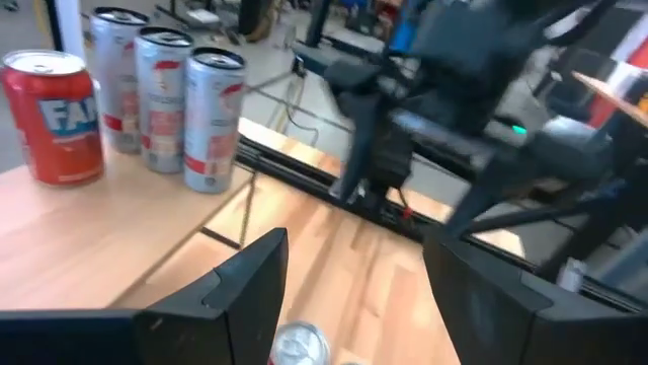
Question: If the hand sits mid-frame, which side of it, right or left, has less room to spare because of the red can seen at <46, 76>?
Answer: Left.

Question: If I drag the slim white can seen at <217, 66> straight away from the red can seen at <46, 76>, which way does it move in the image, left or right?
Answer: Right.

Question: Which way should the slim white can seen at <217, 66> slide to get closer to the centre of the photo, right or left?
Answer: Right.

